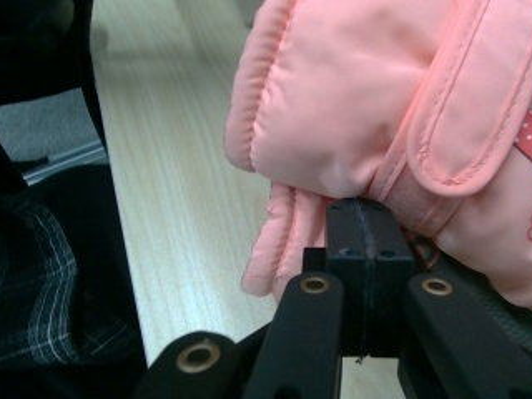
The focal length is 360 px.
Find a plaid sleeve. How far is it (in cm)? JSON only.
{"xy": [39, 325], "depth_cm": 21.4}
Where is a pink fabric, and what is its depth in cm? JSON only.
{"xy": [474, 112], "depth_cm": 8.5}
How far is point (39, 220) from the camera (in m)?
0.247
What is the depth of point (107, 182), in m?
0.301
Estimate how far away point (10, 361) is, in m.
0.212
